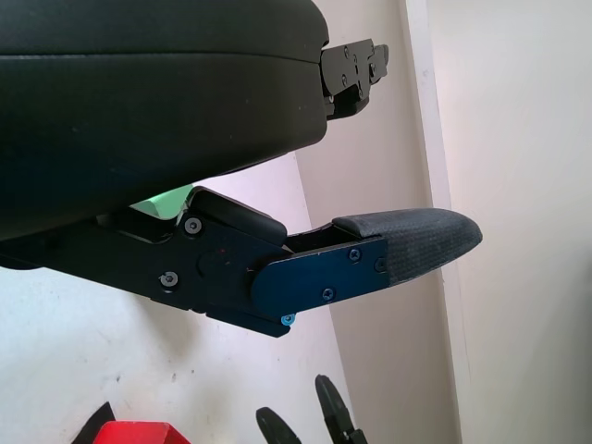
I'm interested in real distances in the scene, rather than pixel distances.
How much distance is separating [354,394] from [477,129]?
0.55 metres

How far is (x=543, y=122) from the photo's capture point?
0.54m

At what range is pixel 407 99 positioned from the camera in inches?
21.85

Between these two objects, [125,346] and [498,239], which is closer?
[125,346]

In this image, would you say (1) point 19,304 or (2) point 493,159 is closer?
(1) point 19,304

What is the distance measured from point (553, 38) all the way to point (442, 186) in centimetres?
25.6

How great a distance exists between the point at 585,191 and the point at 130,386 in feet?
2.16

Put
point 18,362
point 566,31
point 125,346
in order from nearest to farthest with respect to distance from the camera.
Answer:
1. point 18,362
2. point 125,346
3. point 566,31

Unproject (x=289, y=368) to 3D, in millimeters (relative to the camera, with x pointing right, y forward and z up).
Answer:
(-8, 480, -199)

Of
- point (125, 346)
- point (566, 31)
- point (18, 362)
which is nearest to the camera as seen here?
point (18, 362)

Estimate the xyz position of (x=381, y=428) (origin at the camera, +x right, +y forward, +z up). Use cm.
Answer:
(17.7, 73.7, -42.9)

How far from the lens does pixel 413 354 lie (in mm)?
670

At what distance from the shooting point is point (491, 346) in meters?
0.66

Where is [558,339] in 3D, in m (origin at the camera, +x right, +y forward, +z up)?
(0.460, 0.628, -0.210)

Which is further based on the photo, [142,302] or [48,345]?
[142,302]

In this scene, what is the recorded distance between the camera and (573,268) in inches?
23.24

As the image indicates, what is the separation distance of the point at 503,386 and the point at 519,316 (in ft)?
0.49

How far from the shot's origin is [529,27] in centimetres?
51.7

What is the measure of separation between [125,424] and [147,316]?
7.2cm

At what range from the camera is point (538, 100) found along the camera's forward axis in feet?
1.76

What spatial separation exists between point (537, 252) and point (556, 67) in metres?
0.29

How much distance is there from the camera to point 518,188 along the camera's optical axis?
57.6 cm

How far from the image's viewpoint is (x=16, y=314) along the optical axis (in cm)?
17.7
